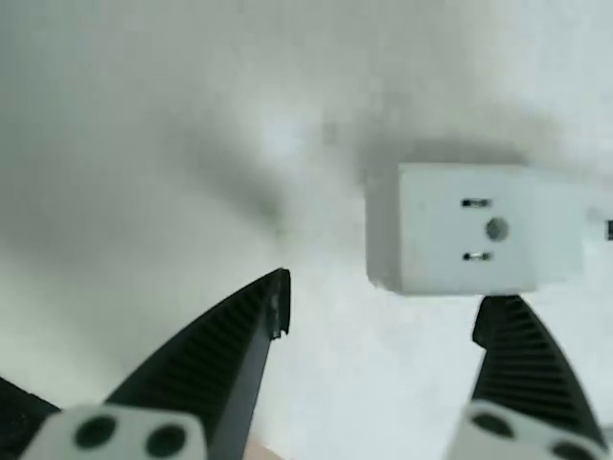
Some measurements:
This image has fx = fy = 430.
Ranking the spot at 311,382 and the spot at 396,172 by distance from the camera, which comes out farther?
the spot at 311,382
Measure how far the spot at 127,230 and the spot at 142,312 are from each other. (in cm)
about 3.5 cm
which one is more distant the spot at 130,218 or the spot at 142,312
the spot at 142,312
